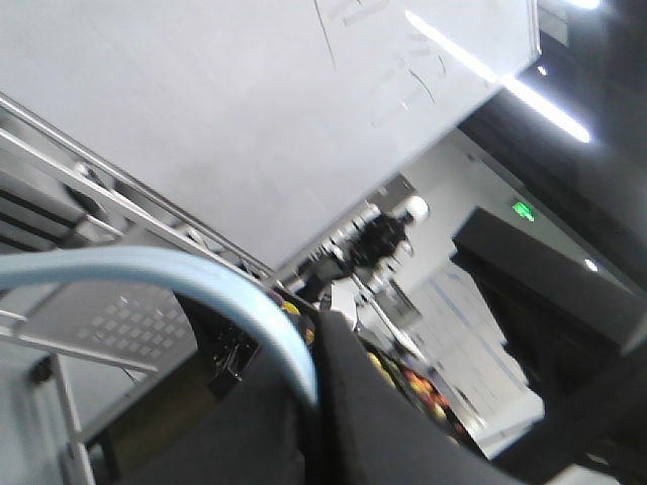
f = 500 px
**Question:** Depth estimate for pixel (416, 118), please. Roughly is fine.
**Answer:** About 118 cm.

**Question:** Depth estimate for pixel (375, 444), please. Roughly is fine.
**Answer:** About 7 cm.

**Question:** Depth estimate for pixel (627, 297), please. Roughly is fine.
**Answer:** About 29 cm.

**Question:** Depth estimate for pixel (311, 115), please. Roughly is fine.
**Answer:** About 99 cm.

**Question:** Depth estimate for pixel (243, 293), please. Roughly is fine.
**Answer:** About 8 cm.

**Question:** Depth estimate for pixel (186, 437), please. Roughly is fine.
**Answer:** About 7 cm.

